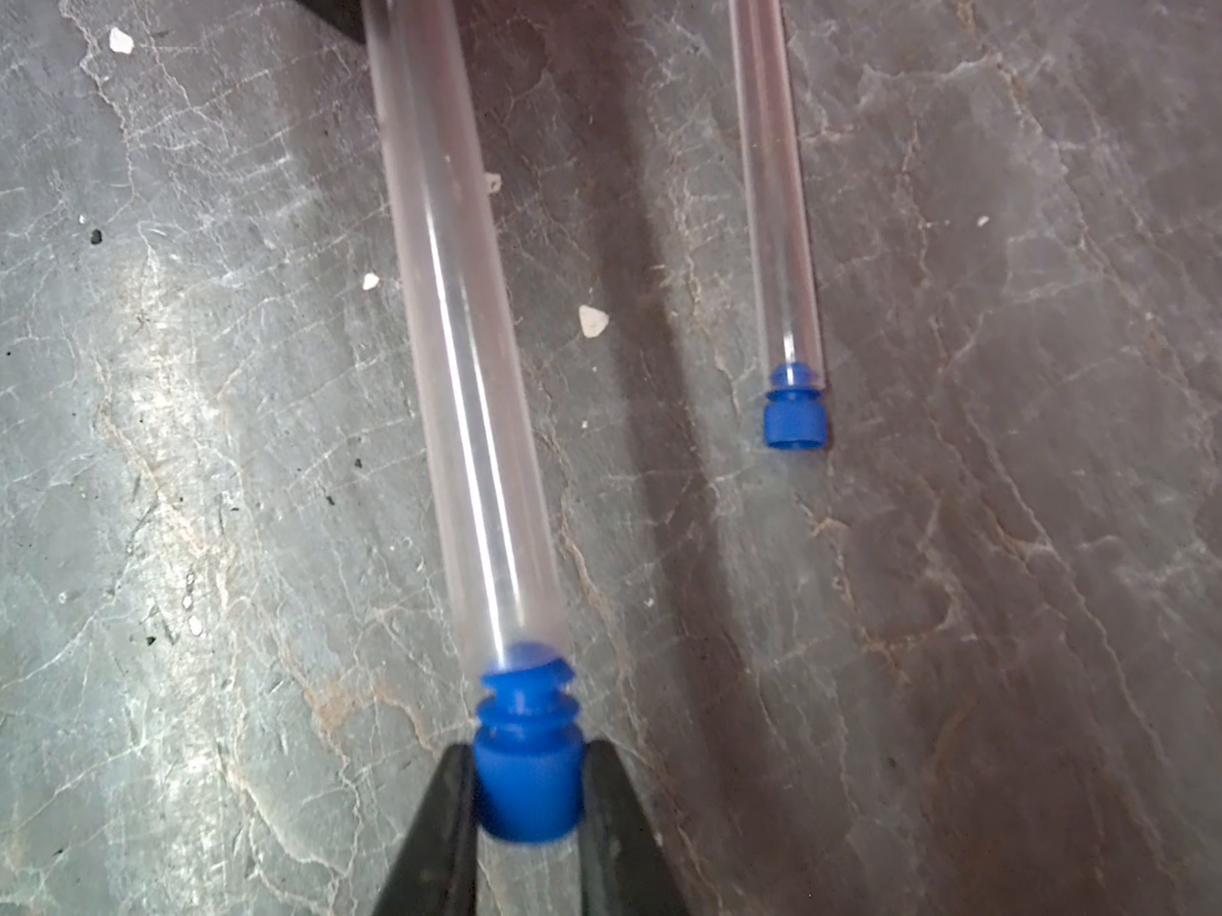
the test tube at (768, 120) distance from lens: 0.189 m
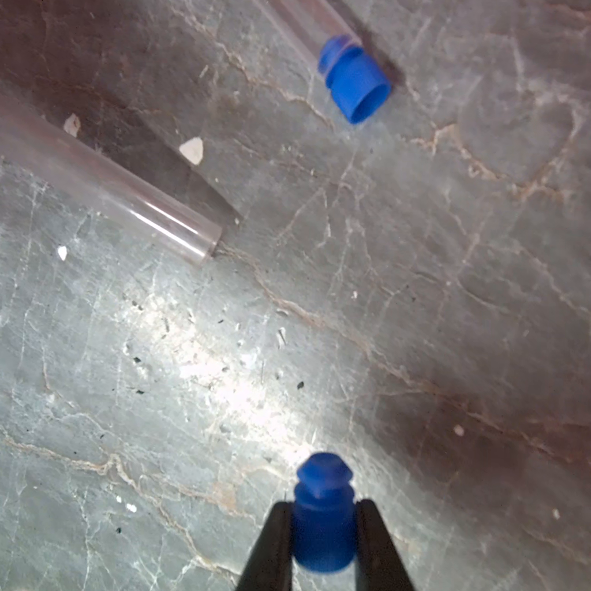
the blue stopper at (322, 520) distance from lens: 0.086 m
